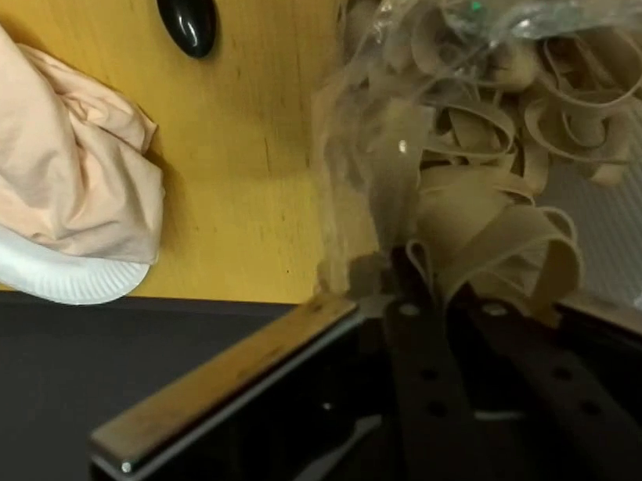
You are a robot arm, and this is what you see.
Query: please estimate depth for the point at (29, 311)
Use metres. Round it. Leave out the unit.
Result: 0.62
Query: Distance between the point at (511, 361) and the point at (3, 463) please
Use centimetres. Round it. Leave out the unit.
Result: 54
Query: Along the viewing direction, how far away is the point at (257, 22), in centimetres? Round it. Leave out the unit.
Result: 37
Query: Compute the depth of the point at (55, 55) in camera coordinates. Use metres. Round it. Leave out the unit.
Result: 0.41
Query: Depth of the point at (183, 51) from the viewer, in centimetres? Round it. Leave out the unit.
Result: 37
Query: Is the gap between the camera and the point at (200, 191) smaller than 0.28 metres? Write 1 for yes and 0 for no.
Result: 0
